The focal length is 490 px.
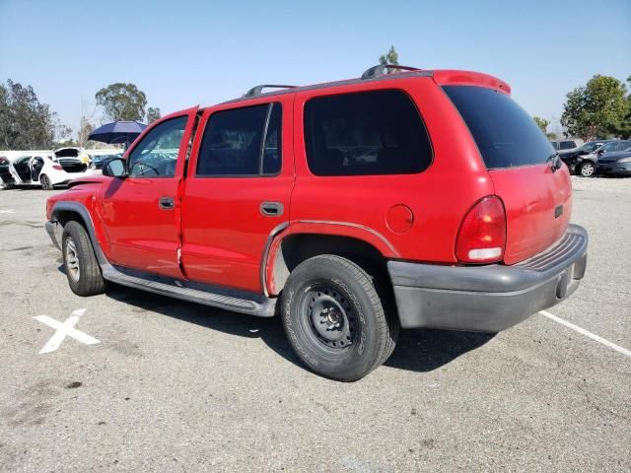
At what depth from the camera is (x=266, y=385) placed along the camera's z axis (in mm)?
3174

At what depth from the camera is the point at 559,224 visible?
3.33 metres

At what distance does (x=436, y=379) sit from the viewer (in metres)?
3.21

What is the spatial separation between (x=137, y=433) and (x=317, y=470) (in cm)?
103

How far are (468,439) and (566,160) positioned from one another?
70.7 ft

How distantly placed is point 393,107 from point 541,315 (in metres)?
2.53

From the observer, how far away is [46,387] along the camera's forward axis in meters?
3.23

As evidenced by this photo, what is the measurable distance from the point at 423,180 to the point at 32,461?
8.10ft

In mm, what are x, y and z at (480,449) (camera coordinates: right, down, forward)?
(821, 1061, 2461)

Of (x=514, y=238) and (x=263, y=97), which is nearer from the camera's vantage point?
(x=514, y=238)

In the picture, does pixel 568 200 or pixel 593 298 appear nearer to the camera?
pixel 568 200

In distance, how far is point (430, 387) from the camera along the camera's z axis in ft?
10.2

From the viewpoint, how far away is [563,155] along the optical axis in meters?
21.3

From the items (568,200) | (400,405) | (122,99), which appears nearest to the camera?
(400,405)

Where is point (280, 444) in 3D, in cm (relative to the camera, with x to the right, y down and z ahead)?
(-18, 107, 254)

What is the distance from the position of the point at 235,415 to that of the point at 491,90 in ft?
8.61

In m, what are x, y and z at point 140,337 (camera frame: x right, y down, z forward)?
(-1.44, 0.83, 4.06)

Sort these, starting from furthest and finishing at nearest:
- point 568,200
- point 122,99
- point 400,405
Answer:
point 122,99 → point 568,200 → point 400,405

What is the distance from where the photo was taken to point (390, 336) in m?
3.04

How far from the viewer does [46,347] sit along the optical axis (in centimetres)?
391

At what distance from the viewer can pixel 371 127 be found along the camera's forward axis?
3.01m

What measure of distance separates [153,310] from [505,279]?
3.37m

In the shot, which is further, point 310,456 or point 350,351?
point 350,351
